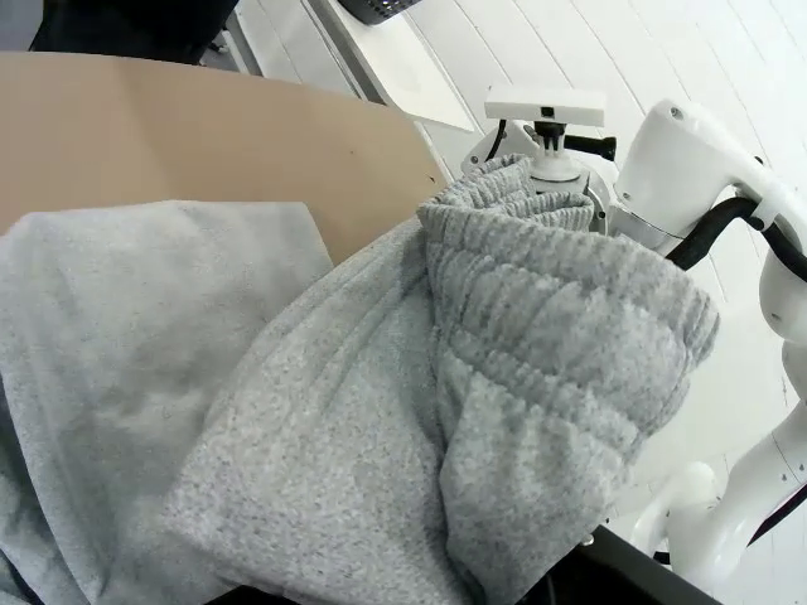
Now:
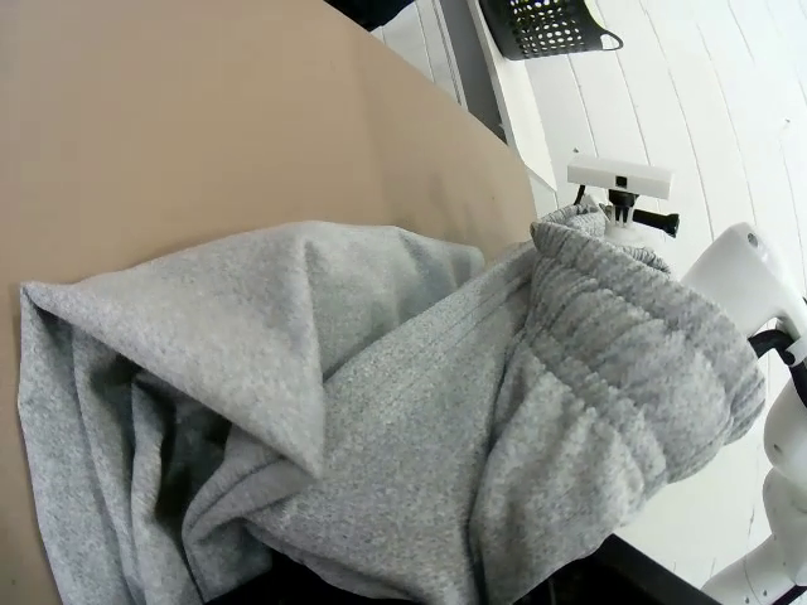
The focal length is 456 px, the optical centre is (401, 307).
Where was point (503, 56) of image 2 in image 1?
[366, 23]
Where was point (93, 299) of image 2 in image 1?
out of view
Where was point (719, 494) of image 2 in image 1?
[743, 375]
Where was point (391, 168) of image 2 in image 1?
[184, 160]
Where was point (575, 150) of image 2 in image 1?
[490, 87]
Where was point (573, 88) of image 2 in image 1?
[470, 31]
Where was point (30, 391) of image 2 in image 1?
out of view
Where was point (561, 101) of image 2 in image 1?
[463, 46]
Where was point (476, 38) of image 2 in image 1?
[329, 18]
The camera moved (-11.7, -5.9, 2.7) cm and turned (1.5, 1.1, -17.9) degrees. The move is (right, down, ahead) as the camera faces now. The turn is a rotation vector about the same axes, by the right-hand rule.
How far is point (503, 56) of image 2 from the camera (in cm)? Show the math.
Match in image 1: (366, 23)
Lens distortion: too large to triangulate
Depth by eye ≈ 82.5 cm
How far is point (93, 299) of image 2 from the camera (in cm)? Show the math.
Match in image 1: out of view, so can't triangulate
Depth by eye ≈ 9.2 cm
